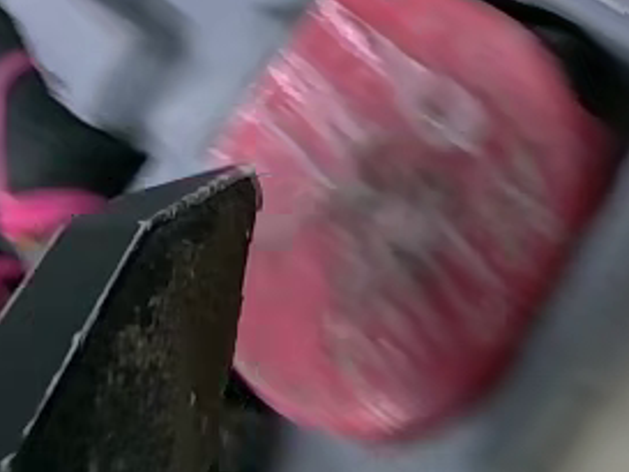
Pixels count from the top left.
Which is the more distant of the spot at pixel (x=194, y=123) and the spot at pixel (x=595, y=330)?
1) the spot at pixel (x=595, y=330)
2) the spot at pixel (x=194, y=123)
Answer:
2
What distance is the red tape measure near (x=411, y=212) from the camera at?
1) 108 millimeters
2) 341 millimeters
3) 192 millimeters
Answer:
1
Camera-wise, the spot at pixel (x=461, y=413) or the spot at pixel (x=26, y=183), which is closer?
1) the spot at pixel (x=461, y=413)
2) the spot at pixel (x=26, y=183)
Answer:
1
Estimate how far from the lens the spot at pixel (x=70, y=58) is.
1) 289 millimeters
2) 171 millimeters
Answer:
2
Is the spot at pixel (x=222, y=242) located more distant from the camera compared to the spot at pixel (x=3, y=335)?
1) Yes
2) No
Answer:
1
